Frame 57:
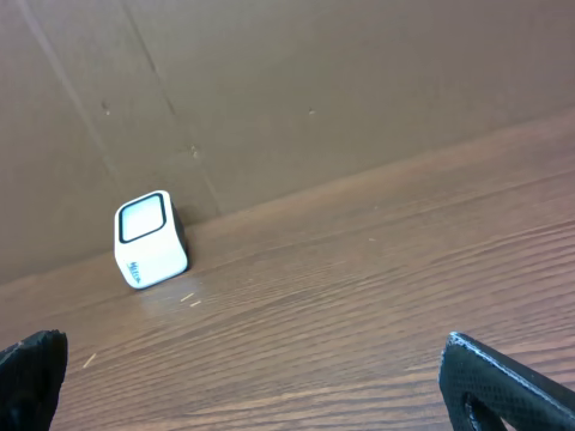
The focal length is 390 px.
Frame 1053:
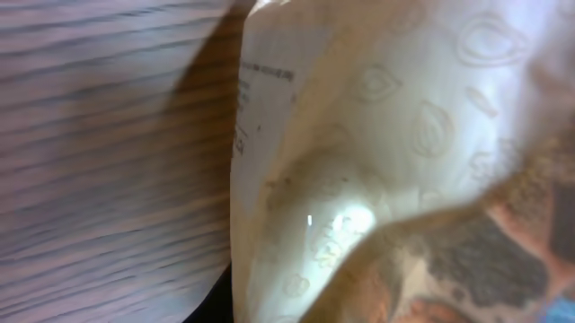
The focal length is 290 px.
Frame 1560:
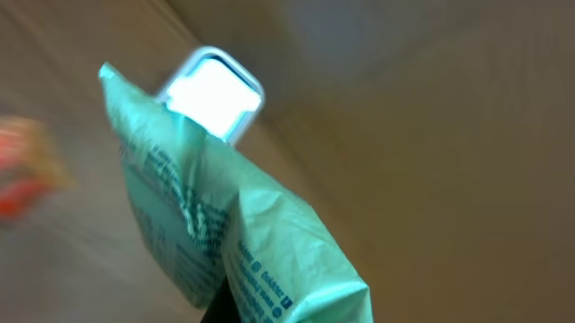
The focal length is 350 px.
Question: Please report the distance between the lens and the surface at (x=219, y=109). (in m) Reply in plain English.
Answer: I'd estimate 0.368 m.

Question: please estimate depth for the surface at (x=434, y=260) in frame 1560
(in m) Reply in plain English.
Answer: Depth: 0.539 m.

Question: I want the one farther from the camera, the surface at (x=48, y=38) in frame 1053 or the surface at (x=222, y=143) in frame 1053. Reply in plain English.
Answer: My answer is the surface at (x=222, y=143) in frame 1053.

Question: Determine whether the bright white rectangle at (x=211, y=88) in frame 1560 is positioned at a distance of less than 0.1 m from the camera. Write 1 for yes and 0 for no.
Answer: 0

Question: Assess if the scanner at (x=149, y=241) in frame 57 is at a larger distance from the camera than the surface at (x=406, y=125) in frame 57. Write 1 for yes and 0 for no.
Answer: 0

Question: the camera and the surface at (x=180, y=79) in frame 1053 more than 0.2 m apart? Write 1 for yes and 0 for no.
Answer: 0

